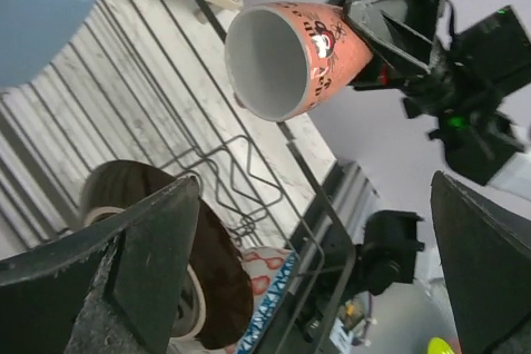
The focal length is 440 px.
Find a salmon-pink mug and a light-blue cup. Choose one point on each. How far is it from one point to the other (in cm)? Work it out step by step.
Salmon-pink mug: pixel (278, 72), depth: about 27.5 cm
Light-blue cup: pixel (23, 6), depth: about 28.5 cm
Offset in the image plane: about 17.6 cm
Depth offset = 28.5 - 27.5 = 1.0 cm
Straight-line distance = sqrt(offset in the image plane^2 + depth offset^2) = sqrt(17.6^2 + 1.0^2) = 17.6 cm
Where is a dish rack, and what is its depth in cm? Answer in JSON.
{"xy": [131, 89], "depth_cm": 47.3}
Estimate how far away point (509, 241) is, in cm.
8.7
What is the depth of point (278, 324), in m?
0.489
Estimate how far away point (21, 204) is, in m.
0.330
